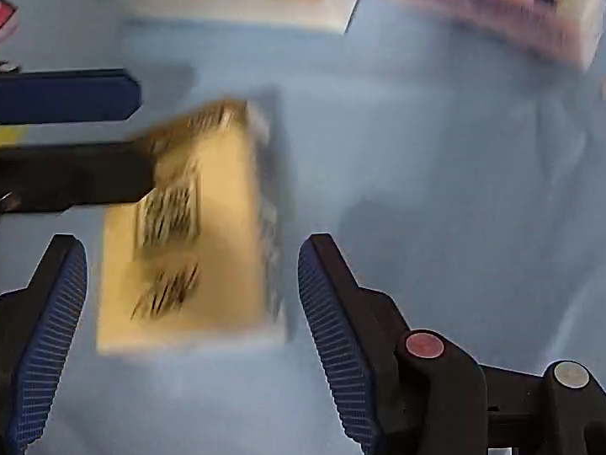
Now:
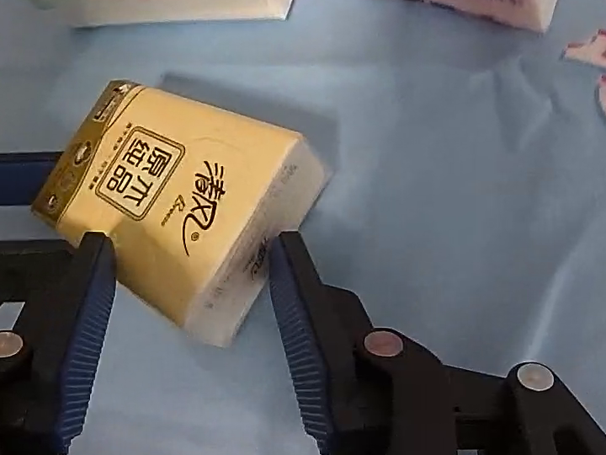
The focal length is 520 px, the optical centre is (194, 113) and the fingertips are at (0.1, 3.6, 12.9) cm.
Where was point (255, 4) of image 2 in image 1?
[317, 15]
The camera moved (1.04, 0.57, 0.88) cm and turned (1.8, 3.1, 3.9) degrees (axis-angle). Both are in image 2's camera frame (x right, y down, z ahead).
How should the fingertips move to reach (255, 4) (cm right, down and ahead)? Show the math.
Same point in image 1: (317, 15)
Lens distortion: too large to triangulate
Estimated depth ≈ 17.0 cm
Right of the camera = (x − centre x) × depth ÷ focal length = (255 − 194) × 17.0 ÷ 520 = 2.0 cm
Down from the camera = (y − centre y) × depth ÷ focal length = (4 − 113) × 17.0 ÷ 520 = -3.6 cm
From the fingertips = (right, down, depth) − fingertips = (2.0, -3.6, 17.0) − (0.1, 3.6, 12.9) = (1.9, -7.2, 4.1) cm
Is that point where the fingertips would close? no
